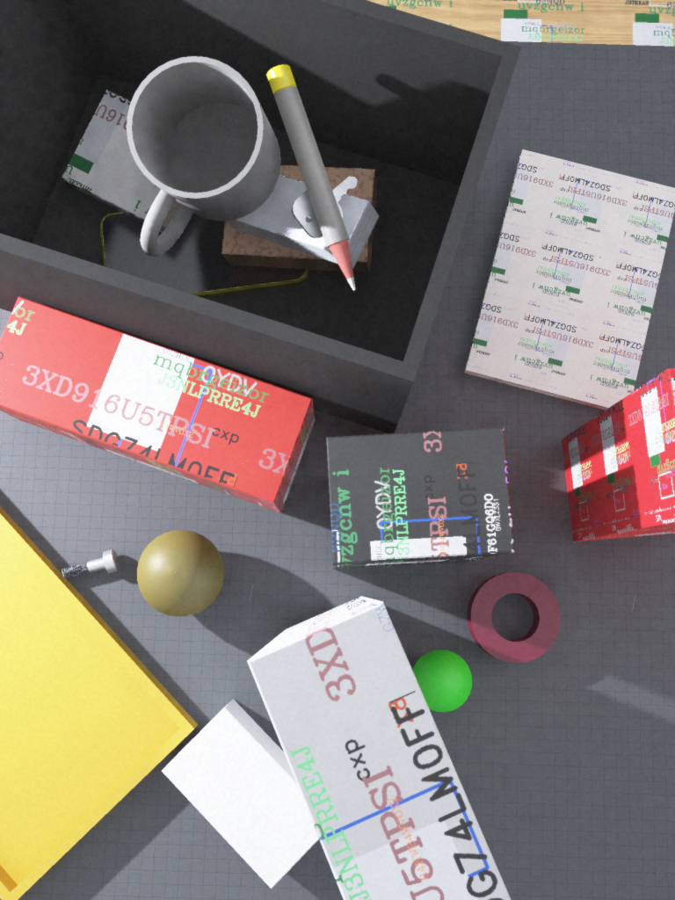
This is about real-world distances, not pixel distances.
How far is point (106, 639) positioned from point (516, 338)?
349 mm

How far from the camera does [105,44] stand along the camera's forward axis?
64.3 centimetres

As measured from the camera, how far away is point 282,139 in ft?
2.238

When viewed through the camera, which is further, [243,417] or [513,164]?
[513,164]

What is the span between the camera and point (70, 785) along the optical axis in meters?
0.614

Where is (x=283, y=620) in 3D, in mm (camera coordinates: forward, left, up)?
(633, 37, -117)

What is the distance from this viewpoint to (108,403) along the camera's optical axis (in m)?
0.579

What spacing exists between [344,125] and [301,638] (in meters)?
0.420

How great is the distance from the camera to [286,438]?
1.890 ft

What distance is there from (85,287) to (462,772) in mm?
393

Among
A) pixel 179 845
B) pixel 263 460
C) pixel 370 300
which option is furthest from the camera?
pixel 370 300

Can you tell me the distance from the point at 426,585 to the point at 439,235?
9.94 inches

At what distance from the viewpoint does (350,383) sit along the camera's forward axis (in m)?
0.537

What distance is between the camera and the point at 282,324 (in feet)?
1.604

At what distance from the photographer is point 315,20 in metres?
0.536

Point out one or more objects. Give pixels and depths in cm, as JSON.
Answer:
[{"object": "mug", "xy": [199, 146], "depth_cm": 59.3}, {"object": "box", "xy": [418, 497], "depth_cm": 48.1}]

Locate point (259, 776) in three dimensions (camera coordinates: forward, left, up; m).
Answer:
(0.571, 0.048, -0.202)

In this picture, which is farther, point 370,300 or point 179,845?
point 370,300
